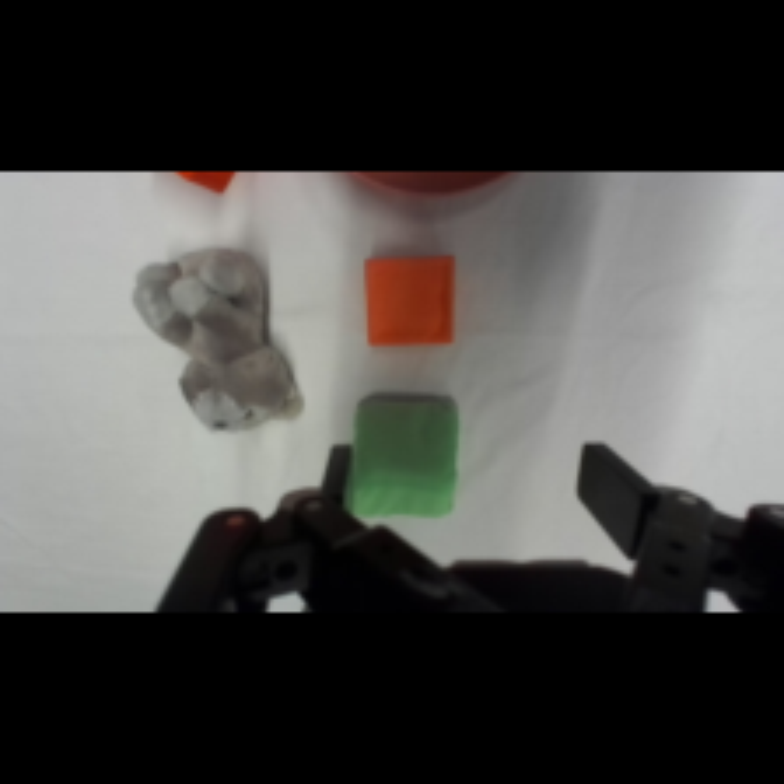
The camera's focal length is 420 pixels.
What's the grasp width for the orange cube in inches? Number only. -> 2.2
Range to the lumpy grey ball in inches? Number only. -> 11.0
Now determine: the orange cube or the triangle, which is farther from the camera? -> triangle
